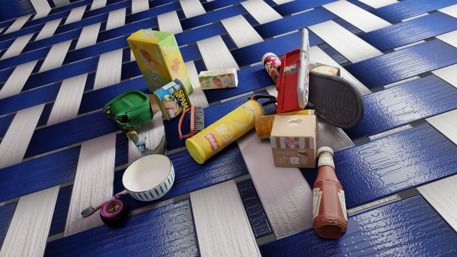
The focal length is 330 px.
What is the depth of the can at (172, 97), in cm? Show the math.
Endpoints: (164, 85), (180, 113)
Physical size: about 9.7 cm
Size in pixels = sqrt((180 - 164)^2 + (113 - 85)^2) = 32 px
Depth = focal length * physical size / size in pixels = 330 * 9.7 / 32 = 100.0 cm
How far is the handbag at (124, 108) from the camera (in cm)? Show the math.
Endpoints: (102, 109), (152, 109)
Physical size: about 14.4 cm
Size in pixels = 152 - 102 = 50 px
Depth = focal length * physical size / size in pixels = 330 * 14.4 / 50 = 95.0 cm
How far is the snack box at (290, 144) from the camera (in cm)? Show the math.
Endpoints: (293, 115), (293, 167)
Physical size: about 11.9 cm
Size in pixels = 167 - 115 = 52 px
Depth = focal length * physical size / size in pixels = 330 * 11.9 / 52 = 75.5 cm
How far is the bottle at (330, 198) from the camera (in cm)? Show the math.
Endpoints: (327, 146), (331, 239)
Physical size: about 18.3 cm
Size in pixels = sqrt((331 - 327)^2 + (239 - 146)^2) = 93 px
Depth = focal length * physical size / size in pixels = 330 * 18.3 / 93 = 64.9 cm
